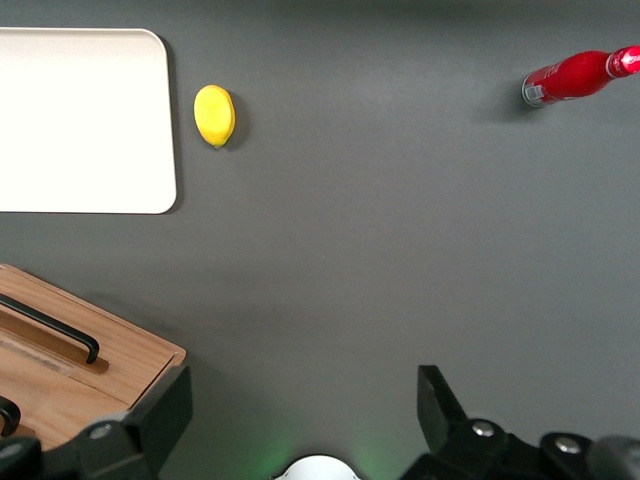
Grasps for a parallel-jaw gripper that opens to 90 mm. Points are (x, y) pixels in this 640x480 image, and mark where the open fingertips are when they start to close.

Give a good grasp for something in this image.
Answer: [[194, 123], [245, 109]]

